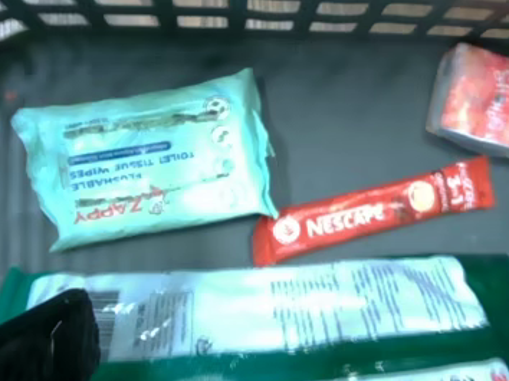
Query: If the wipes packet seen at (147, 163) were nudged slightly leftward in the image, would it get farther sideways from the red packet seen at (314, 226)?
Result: Yes.
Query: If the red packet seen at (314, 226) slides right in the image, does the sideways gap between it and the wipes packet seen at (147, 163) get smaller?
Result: No.
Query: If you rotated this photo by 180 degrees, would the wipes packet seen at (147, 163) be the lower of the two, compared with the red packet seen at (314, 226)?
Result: Yes.
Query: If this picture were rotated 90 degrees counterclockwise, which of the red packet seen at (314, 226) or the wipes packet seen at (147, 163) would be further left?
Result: The wipes packet.
